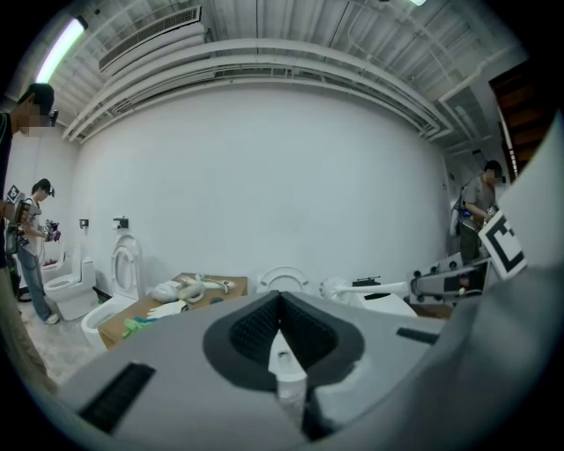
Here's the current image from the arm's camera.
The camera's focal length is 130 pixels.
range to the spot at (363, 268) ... 111.7 cm
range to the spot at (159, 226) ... 94.1 cm
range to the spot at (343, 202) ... 108.8 cm
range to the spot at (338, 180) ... 108.3 cm
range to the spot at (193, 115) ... 95.1 cm
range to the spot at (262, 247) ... 102.4 cm
